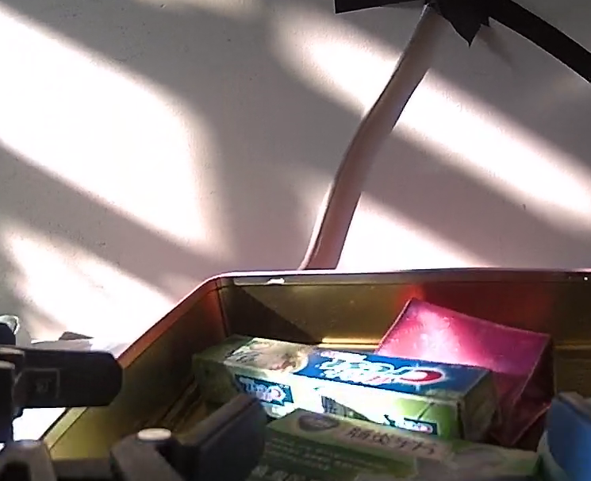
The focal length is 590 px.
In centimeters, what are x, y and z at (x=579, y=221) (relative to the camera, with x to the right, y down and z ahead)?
(21.7, -1.6, 41.7)

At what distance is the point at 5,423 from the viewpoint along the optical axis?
0.132 meters

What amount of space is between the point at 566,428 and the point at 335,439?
0.146m

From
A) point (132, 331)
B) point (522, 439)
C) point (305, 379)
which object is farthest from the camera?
point (132, 331)

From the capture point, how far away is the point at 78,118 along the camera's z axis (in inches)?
17.55

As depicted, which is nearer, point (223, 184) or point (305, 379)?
point (305, 379)

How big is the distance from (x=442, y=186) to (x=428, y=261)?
0.062 metres

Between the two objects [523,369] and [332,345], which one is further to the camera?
[332,345]

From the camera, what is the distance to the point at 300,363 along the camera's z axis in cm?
33.3

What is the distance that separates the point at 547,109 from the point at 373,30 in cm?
13.7

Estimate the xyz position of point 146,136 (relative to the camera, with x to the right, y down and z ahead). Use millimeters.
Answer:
(-117, -79, 443)

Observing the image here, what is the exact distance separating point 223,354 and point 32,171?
0.242 metres

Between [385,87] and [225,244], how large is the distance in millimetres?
174

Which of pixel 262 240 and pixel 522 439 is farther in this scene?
pixel 262 240

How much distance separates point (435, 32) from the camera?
0.383m

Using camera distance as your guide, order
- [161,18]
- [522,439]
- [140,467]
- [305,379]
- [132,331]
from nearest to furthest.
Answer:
1. [140,467]
2. [522,439]
3. [305,379]
4. [161,18]
5. [132,331]

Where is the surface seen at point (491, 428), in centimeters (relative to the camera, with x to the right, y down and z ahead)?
(9.4, 9.3, 26.8)

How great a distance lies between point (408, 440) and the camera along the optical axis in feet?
0.798

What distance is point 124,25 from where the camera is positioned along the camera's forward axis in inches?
16.23

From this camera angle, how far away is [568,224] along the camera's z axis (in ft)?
1.374

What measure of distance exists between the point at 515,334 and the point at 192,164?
0.877 ft

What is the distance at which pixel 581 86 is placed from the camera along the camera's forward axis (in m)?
0.379

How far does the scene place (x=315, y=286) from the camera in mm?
404
